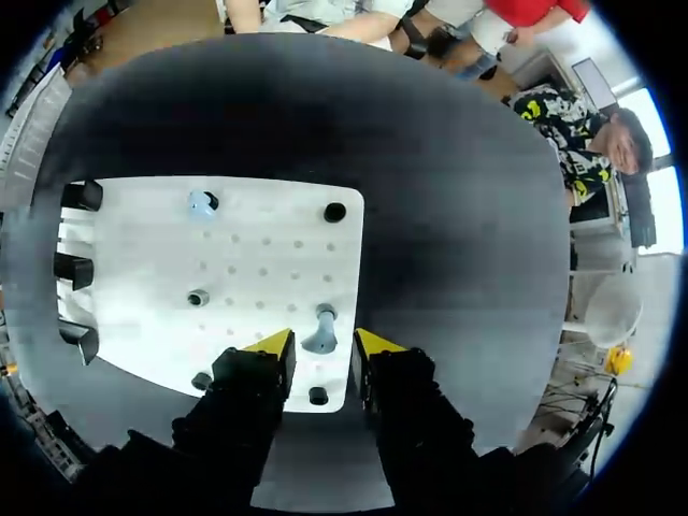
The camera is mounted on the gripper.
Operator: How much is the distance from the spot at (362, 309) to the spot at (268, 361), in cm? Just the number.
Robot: 8.8
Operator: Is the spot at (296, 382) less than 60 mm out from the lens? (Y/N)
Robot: N.
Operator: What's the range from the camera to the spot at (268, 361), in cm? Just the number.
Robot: 7.4
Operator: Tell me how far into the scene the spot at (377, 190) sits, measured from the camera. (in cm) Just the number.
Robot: 15.7
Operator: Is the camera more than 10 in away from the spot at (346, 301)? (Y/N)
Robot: N.
